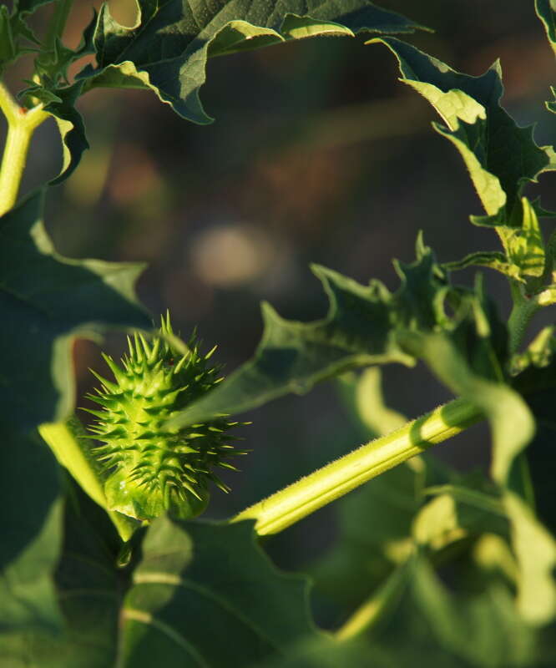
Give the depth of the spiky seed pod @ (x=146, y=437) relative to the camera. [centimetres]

It's 34 cm away.

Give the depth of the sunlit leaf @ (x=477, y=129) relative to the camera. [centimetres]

It's 32 cm away.

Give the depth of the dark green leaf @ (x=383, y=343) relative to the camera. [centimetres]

It's 26 cm away.

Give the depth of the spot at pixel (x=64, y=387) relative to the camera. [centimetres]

It's 25 cm away.

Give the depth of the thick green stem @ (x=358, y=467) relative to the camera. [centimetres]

It's 29 cm away.

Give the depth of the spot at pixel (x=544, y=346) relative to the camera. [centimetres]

It's 28 cm away.

